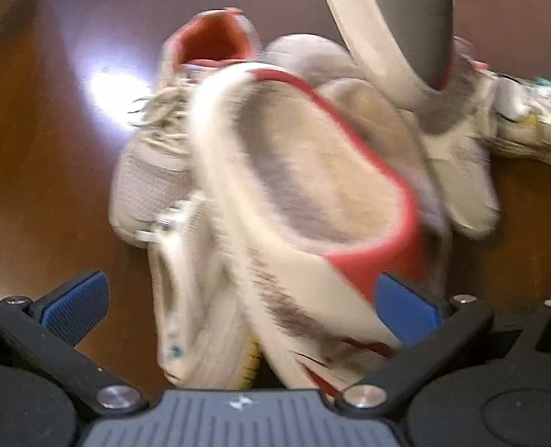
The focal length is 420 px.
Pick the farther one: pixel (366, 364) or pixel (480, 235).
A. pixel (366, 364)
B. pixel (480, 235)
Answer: B
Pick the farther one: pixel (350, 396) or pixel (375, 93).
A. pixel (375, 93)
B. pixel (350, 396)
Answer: A
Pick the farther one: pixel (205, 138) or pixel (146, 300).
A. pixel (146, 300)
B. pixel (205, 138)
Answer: A
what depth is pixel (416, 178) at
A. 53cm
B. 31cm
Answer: B
